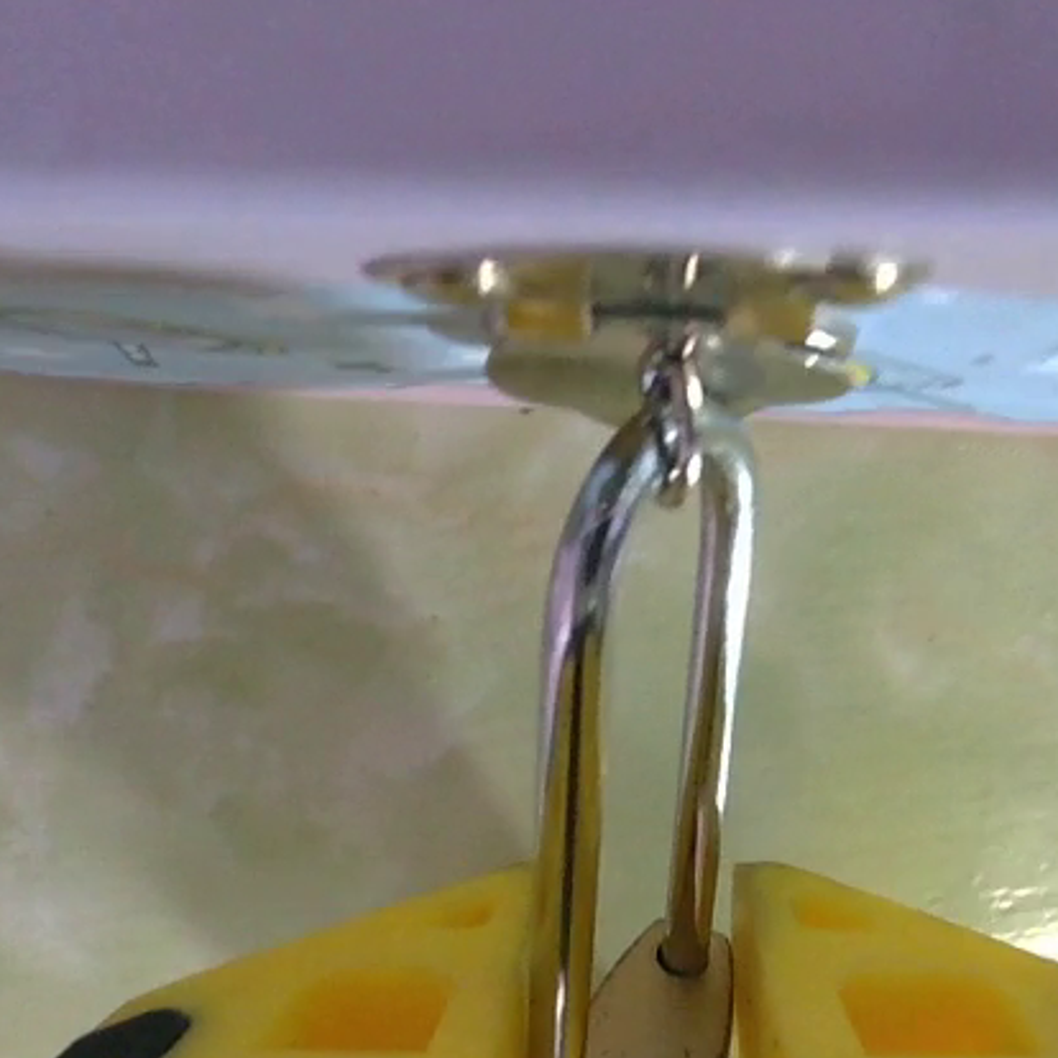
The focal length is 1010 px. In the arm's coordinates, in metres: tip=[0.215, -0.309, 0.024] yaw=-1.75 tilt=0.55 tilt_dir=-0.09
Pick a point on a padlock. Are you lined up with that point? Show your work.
Padlock: at (658, 1051)
Going straight down, the gripper lands at: (648, 825)
Error right in the picture ≈ 0.002 m
Error up in the picture ≈ -0.011 m
Picture right, in the arm's axes = (cos(yaw), sin(yaw)) = (cos(-1.75), sin(-1.75)) = (-0.178, -0.984)
Picture up, in the arm's axes = (-sin(yaw), cos(yaw)) = (0.984, -0.178)
Move = error right · picture right + error up · picture up = 0.002 · (-0.178, -0.984) + (-0.011) · (0.984, -0.178) = (-0.011, 0.000) m
Target = tip + move = (0.215, -0.309) + (-0.011, 0.000) = (0.204, -0.309) m
Length of the move = √((-0.011)² + 0.000²) = 0.011 m
Lined up (within 0.02 m)? 0.011 < 0.02, so yes
